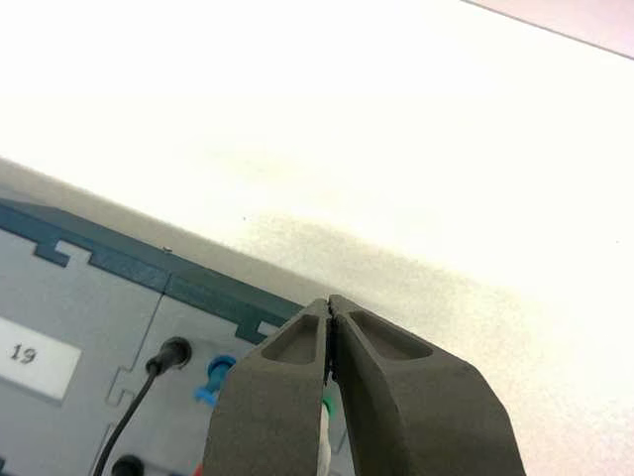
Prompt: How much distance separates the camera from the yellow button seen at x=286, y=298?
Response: not in the image

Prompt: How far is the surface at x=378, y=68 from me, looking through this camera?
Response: 11.3 inches

